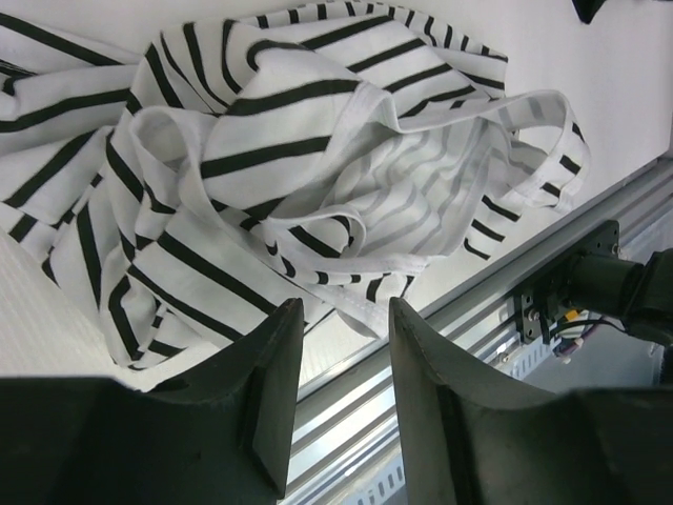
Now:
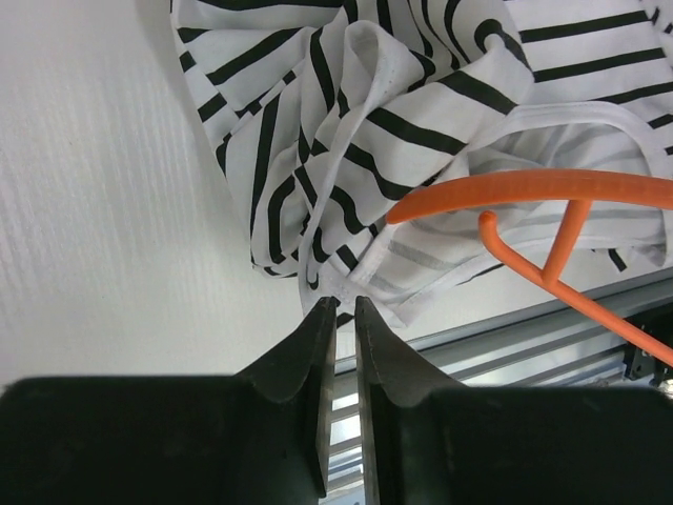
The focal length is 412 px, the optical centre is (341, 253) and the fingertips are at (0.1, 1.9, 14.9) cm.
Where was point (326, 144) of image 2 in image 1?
[149, 236]
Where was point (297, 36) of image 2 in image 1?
[93, 139]
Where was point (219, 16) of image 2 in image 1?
[1, 141]
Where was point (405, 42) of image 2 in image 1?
[195, 109]
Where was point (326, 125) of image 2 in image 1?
[143, 217]
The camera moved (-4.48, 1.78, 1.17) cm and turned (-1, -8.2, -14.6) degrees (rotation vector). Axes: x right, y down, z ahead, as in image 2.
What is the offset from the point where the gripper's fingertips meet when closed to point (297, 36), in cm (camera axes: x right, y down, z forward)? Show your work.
Match in image 1: (93, 139)
Lens distortion: small
Corrected for the turn = (93, 139) rotated by (1, 8.2, 14.6) degrees = (200, 91)
Parallax in x = 200 - 297 = -97 px
Pixels from centre = 200 - 341 = -141 px
Depth = (focal length * move right - pixels from centre * move ahead) / parallax = (412 * (-4.48) - (-141) * 1.17) / (-97) = (-1845.76 - (-164.97)) / (-97) = -1680.79 / (-97) = 17.3 cm
Right of the camera = (x - centre x) * depth / focal length = (297 - 341) * 17.3 / 412 = -1.8 cm
Down from the camera = (y - centre y) * depth / focal length = (36 - 253) * 17.3 / 412 = -9.1 cm
From the fingertips = (right, down, depth) - fingertips = (-1.8, -9.1, 17.3) - (0.1, 1.9, 14.9) = (-1.9, -11.0, 2.4) cm
Between the fingers? no
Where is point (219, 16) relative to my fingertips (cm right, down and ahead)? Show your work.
Match in image 1: (1, 141)
Lens distortion: small
Corrected for the turn = (1, 141) rotated by (1, 8.2, 14.6) degrees = (123, 76)
Parallax in x = 123 - 219 = -96 px
Pixels from centre = 123 - 341 = -218 px
Depth = (focal length * move right - pixels from centre * move ahead) / parallax = (412 * (-4.48) - (-218) * 1.17) / (-96) = (-1845.76 - (-255.06)) / (-96) = -1590.7 / (-96) = 16.6 cm
Right of the camera = (x - centre x) * depth / focal length = (219 - 341) * 16.6 / 412 = -4.9 cm
Down from the camera = (y - centre y) * depth / focal length = (16 - 253) * 16.6 / 412 = -9.5 cm
From the fingertips = (right, down, depth) - fingertips = (-4.9, -9.5, 16.6) - (0.1, 1.9, 14.9) = (-5.0, -11.4, 1.7) cm
Between the fingers? no
